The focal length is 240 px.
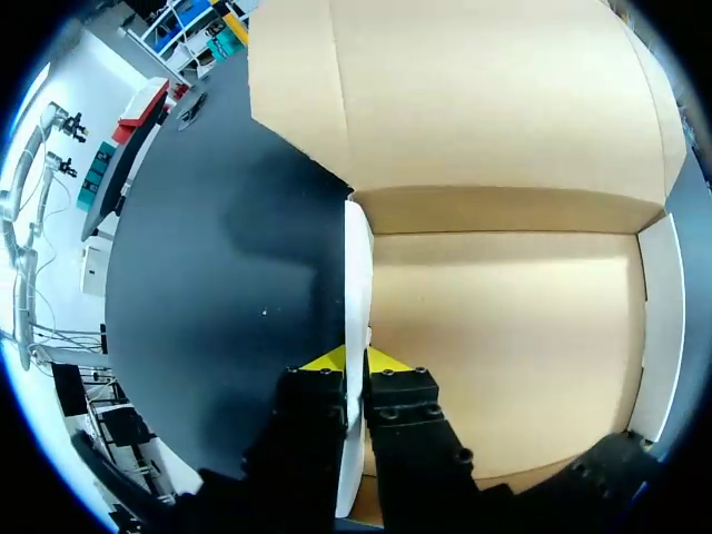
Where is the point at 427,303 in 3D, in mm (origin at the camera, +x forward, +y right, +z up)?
(102, 32, -19)

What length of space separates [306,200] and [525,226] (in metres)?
0.121

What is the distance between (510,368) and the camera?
0.272 ft

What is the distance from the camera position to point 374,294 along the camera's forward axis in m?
0.111

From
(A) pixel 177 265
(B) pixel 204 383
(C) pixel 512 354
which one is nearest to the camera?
(C) pixel 512 354

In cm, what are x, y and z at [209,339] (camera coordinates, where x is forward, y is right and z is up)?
(13.4, -10.4, -5.5)

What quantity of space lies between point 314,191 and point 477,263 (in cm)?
9.9

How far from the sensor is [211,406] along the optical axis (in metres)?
0.122

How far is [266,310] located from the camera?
125 millimetres

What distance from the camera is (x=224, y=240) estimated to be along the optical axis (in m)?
0.149

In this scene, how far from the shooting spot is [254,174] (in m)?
0.156

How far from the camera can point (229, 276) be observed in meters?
0.140

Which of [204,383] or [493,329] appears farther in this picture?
[204,383]

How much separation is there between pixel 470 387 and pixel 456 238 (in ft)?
0.233

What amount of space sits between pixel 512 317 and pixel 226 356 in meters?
0.165

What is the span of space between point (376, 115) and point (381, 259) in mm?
68

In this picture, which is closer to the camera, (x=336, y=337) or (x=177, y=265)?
(x=336, y=337)

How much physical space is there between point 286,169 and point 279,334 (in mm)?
106

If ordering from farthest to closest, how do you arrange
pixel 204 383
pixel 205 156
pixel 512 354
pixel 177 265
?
pixel 205 156 → pixel 177 265 → pixel 204 383 → pixel 512 354

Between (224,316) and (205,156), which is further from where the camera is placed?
(205,156)

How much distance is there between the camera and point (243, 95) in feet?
0.687

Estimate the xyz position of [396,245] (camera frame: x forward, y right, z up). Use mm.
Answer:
(113, 19, 8)

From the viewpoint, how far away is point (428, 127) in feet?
0.204
